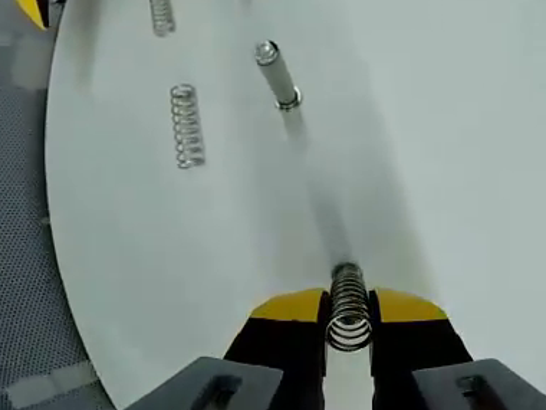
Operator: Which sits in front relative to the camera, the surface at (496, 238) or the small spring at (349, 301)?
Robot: The small spring at (349, 301).
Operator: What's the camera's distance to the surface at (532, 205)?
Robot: 13.5cm.
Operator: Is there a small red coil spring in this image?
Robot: No.
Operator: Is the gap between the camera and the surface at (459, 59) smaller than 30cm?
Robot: Yes.
